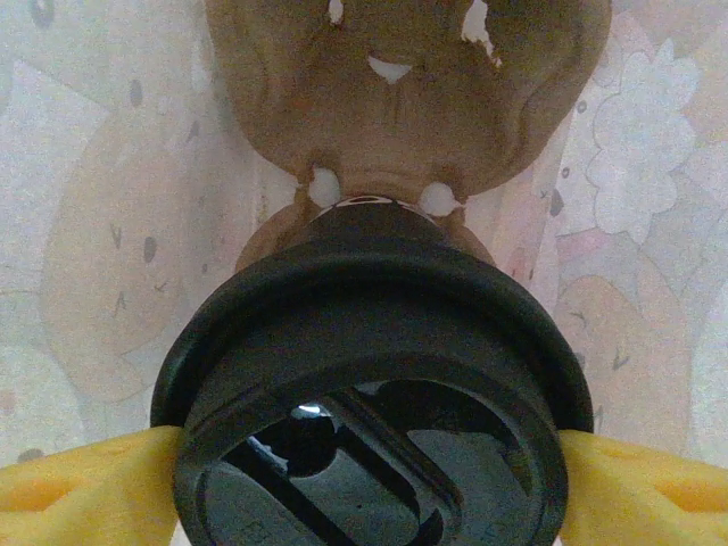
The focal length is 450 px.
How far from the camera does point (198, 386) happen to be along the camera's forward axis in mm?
90

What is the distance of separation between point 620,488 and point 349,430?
42mm

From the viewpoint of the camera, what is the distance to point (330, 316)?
78 millimetres

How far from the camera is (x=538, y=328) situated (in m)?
0.08

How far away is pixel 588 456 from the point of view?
7.7 cm

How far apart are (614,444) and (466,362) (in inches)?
1.49

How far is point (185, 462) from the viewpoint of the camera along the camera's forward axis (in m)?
0.07

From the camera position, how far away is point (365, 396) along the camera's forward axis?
7.0 cm

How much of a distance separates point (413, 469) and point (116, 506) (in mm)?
48

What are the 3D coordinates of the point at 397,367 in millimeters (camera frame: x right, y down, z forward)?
(5, 14, 68)

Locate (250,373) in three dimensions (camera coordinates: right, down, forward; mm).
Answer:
(-19, 16, 73)

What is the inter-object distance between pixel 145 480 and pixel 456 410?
0.06 meters

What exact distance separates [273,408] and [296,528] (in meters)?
0.03

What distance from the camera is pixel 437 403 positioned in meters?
0.07

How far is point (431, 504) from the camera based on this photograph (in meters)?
0.08

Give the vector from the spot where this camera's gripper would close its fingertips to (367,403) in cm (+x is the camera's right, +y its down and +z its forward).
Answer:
(0.0, -1.6, -2.2)

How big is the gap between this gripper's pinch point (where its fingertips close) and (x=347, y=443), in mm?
22

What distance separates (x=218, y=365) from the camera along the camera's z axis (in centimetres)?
8.3

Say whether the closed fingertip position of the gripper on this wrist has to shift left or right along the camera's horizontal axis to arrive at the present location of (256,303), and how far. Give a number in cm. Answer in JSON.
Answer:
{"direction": "left", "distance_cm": 2.1}

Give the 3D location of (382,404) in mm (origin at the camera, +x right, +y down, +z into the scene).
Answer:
(3, 20, 71)

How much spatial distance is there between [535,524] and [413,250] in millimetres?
55
